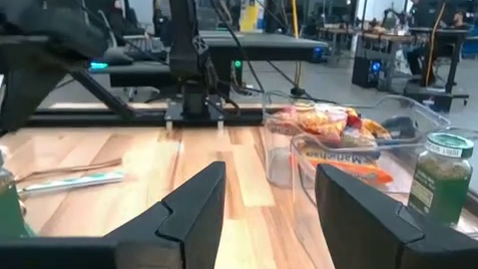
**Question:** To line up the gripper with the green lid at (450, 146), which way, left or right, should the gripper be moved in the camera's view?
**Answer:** right

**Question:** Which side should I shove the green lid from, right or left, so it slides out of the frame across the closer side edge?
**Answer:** left

